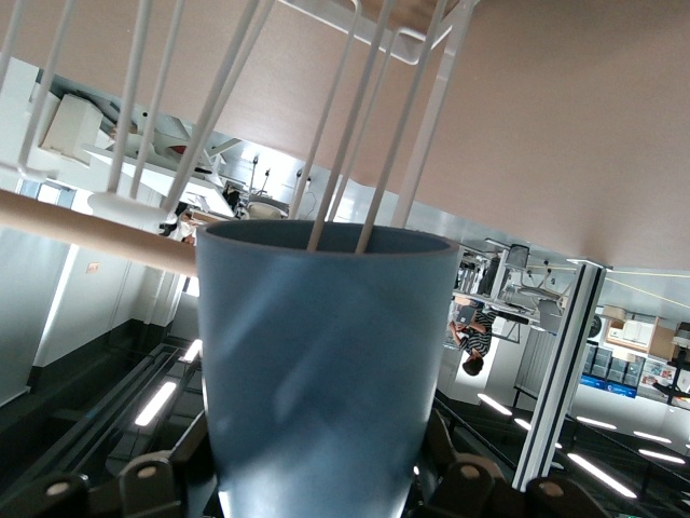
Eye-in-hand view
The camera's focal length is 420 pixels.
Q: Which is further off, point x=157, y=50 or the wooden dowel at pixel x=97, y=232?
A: point x=157, y=50
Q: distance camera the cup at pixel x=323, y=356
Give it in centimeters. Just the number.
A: 10.0
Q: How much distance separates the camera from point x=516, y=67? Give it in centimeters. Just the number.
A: 24.6
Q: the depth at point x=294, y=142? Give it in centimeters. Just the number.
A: 58.8
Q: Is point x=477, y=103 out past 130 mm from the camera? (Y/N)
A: Y.
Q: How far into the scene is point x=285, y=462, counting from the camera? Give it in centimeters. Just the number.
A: 10.7
